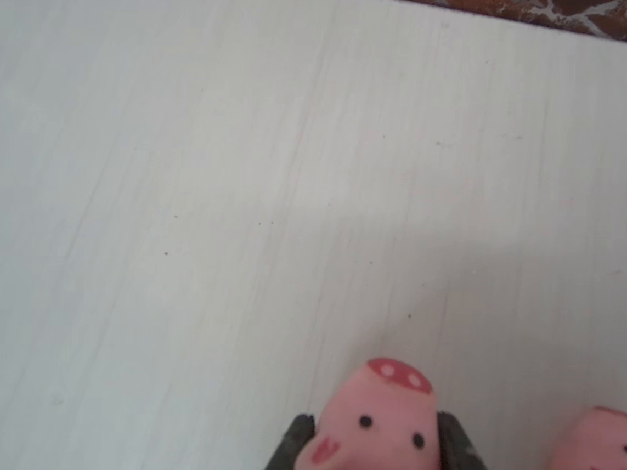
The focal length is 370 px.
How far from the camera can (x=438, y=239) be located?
0.117 meters

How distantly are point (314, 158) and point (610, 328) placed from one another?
4.23 inches

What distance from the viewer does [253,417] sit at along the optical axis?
0.115m

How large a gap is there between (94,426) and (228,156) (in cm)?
8.6

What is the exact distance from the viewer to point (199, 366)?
0.120m

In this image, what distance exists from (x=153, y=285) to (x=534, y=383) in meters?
0.121

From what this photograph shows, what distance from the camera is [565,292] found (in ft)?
0.351

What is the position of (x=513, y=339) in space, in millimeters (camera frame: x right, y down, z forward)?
(61, 30, 107)

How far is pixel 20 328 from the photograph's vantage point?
0.132 meters

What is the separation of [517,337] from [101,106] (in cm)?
16.1

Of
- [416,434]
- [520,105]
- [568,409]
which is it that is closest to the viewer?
[416,434]

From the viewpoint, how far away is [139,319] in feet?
0.415

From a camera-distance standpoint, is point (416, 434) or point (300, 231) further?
point (300, 231)

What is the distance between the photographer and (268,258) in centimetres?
12.5

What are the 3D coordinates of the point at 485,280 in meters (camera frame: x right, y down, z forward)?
(0.055, 0.014, 0.112)

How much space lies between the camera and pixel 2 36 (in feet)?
0.522

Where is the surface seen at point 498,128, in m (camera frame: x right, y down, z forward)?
(0.065, -0.035, 0.121)

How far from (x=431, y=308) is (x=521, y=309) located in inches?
1.11

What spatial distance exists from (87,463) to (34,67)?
0.131 m

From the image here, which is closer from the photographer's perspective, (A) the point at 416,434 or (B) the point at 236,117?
(A) the point at 416,434

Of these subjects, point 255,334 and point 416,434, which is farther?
point 255,334

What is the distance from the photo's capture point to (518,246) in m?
0.112

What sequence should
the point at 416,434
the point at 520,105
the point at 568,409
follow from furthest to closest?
the point at 520,105, the point at 568,409, the point at 416,434
